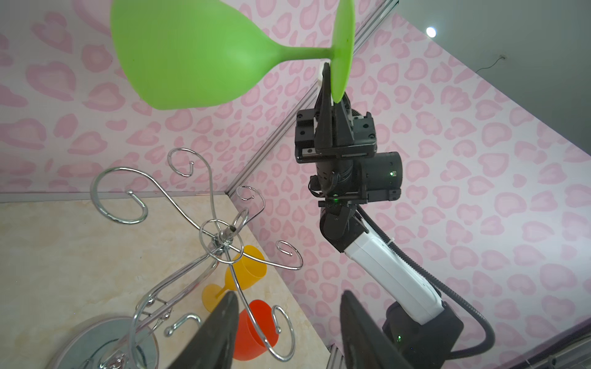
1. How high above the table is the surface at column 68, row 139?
12.5 centimetres
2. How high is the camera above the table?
48.2 centimetres
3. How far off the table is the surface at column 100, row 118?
18.7 centimetres
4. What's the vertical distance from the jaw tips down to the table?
42.1 centimetres
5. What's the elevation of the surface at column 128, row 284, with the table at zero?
0.0 centimetres
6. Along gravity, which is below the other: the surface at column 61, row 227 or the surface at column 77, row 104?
the surface at column 61, row 227
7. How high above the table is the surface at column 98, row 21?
34.8 centimetres
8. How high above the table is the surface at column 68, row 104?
19.7 centimetres
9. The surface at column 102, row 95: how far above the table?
23.5 centimetres
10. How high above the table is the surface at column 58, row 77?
24.1 centimetres
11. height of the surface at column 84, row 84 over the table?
24.4 centimetres
